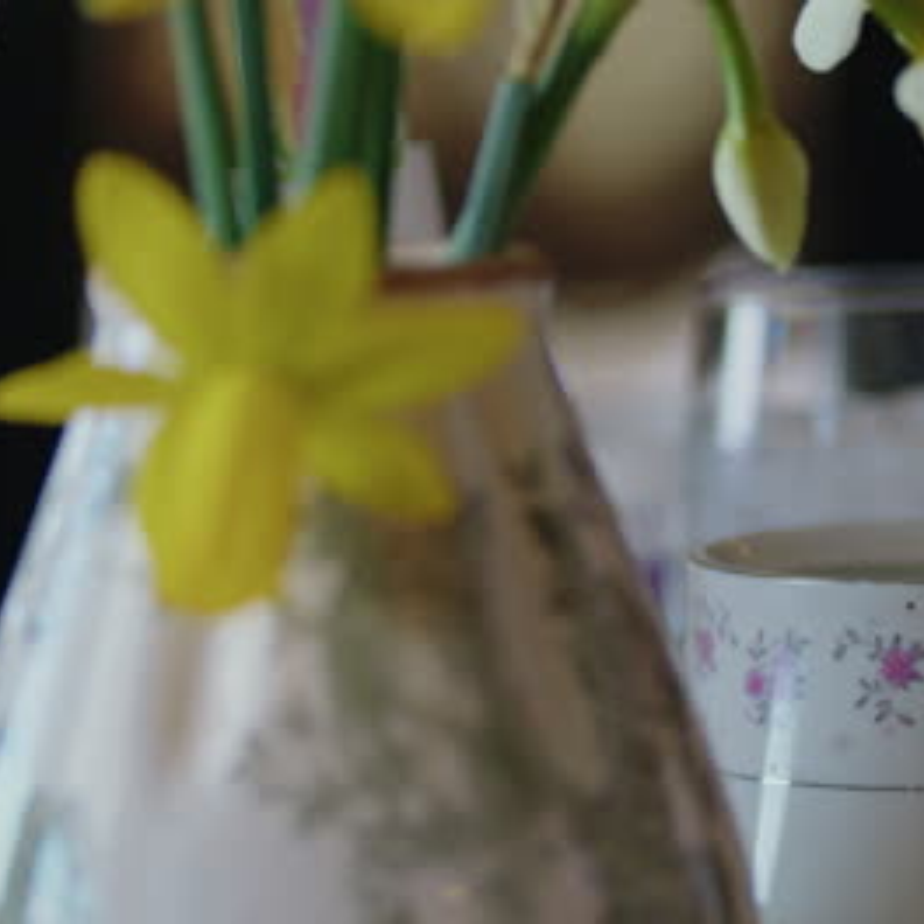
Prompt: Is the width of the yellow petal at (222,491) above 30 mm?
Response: No

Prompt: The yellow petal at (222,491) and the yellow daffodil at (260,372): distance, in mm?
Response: Close to 15 mm.

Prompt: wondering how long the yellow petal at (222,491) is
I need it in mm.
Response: Roughly 29 mm.

